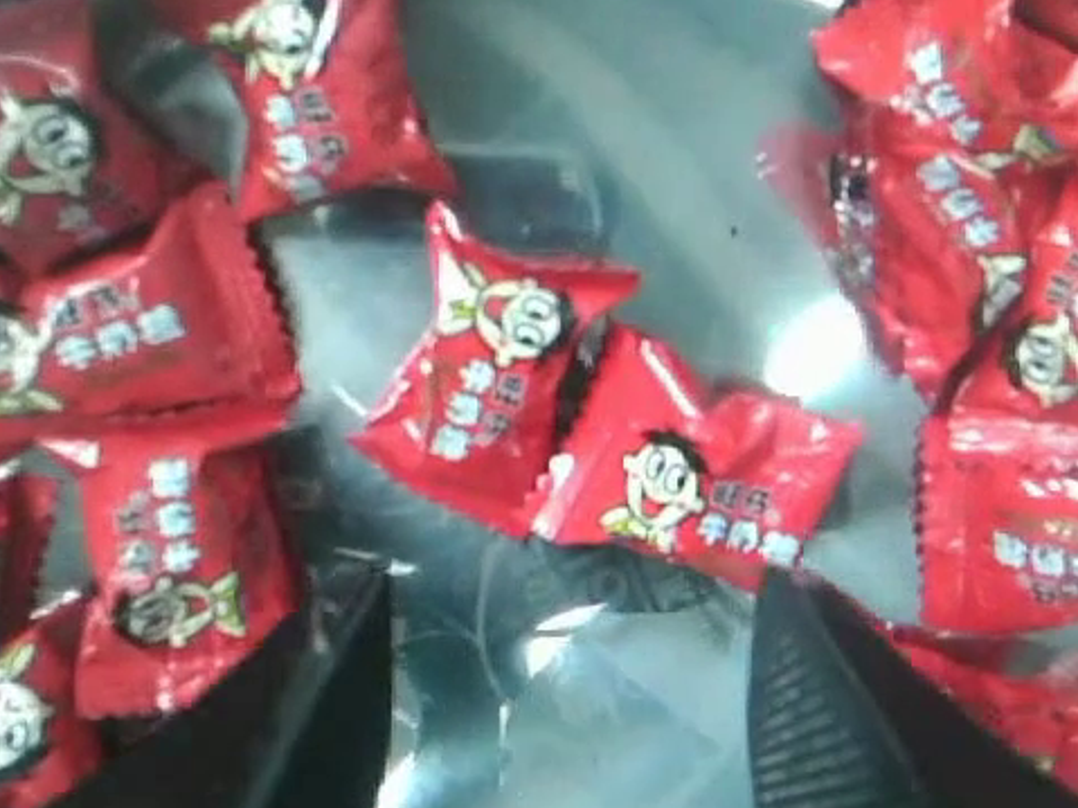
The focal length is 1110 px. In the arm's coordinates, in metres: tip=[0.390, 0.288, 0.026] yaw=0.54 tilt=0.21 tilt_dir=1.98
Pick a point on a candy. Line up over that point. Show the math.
Candy: pixel (464, 424)
Going straight down, the gripper lands at: (570, 553)
Error right in the image ≈ -0.014 m
Error up in the image ≈ 0.018 m
Image right, in the arm's axes = (cos(yaw), sin(yaw)) = (cos(0.54), sin(0.54)) = (0.858, 0.514)
Image up, in the arm's axes = (-sin(yaw), cos(yaw)) = (-0.514, 0.858)
Move = error right * image right + error up * image up = -0.014 * (0.858, 0.514) + 0.018 * (-0.514, 0.858) = (-0.021, 0.008) m
Target = tip + move = (0.390, 0.288) + (-0.021, 0.008) = (0.369, 0.296) m
Distance to move = sqrt((-0.021)^2 + 0.008^2) = 0.022 m
Lined up to begin with (within 0.02 m)? 0.022 >= 0.02, so no
